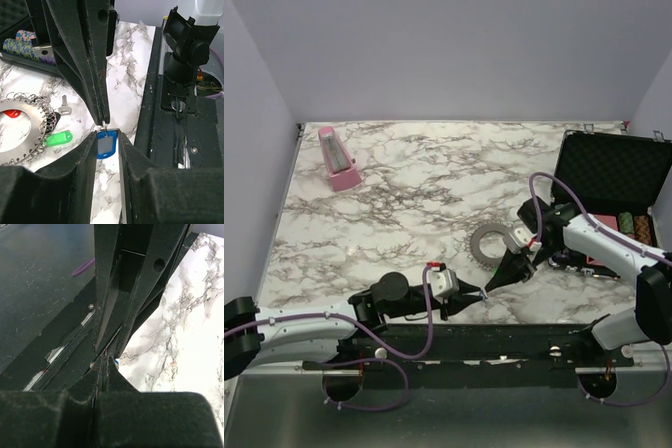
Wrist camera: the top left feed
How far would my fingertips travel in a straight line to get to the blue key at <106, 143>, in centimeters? 1.6 centimeters
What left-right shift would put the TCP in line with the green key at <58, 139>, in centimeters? 9.2 centimeters to the left
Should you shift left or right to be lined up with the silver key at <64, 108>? Left
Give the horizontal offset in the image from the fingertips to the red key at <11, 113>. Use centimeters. 19.1 centimeters to the left
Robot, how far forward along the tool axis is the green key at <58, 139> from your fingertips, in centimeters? 8.7 centimeters
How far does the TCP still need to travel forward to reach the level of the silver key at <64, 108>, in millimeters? 158 millimeters
